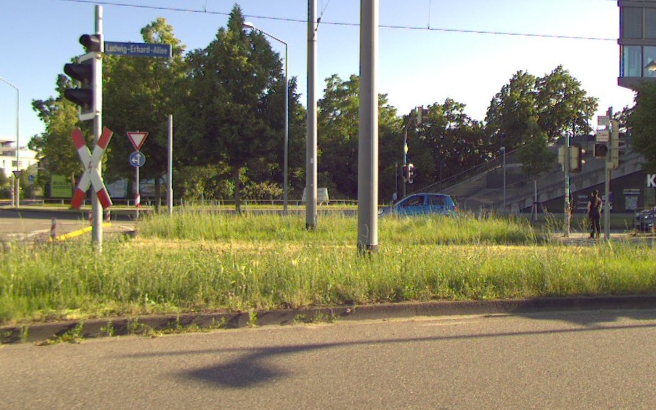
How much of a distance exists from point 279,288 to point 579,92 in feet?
257

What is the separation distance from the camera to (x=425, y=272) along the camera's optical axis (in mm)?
7764

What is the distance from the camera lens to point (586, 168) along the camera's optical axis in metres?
47.9

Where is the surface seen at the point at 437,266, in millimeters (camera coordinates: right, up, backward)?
(1351, -717, -7449)

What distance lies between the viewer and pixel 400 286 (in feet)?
22.9

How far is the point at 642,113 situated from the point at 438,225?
21457mm

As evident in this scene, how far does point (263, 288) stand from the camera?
22.0ft

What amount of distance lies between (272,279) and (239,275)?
402mm

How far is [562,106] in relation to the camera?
74.6m

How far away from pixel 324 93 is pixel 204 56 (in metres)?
38.7

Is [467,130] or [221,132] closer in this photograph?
[221,132]

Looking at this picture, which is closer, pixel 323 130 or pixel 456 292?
pixel 456 292

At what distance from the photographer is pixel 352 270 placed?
7.23 m

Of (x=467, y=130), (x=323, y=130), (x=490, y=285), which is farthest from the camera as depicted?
(x=467, y=130)

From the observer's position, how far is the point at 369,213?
962 cm

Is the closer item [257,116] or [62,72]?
[257,116]

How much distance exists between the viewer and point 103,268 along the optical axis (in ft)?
21.6

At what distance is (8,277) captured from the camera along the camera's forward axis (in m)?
6.54

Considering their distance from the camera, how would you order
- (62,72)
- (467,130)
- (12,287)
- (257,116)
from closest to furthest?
(12,287) → (257,116) → (62,72) → (467,130)

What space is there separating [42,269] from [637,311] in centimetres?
651

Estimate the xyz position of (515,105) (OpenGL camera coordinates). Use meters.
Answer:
(22.97, 11.74, -73.28)

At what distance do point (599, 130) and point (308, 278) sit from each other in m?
14.6

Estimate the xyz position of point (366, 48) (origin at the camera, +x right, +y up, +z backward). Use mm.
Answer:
(618, 2400, -9600)
